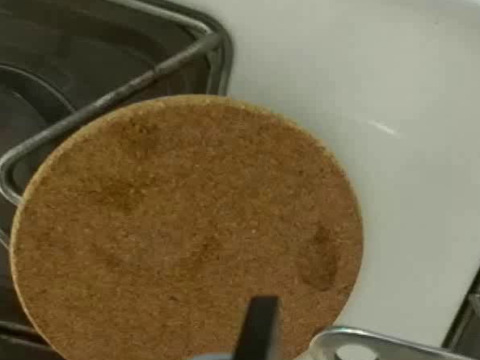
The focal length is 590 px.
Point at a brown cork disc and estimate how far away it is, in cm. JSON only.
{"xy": [184, 236], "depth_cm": 30.7}
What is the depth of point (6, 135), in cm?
32.1
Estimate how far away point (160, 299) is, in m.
0.324
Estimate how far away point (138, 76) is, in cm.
30.4
